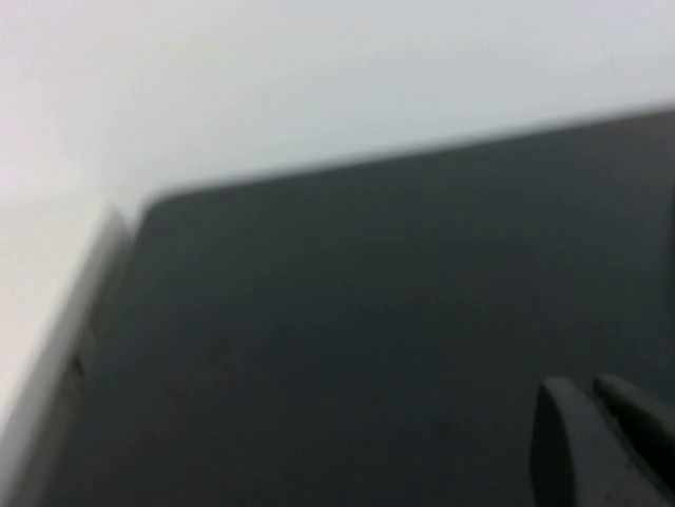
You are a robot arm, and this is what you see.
<question>depth from camera for the spot at 558,424
[centimetres] A rough figure will do.</question>
<answer>About 10 cm.</answer>
<question>depth from camera for the spot at 373,396
[centimetres] A rough figure will do.</question>
<answer>About 34 cm.</answer>
<question>depth from camera for the spot at 610,358
[centimetres] A rough figure will do.</question>
<answer>About 33 cm.</answer>
<question>depth from camera for the spot at 93,134
[centimetres] A rough figure will do.</question>
<answer>About 55 cm.</answer>
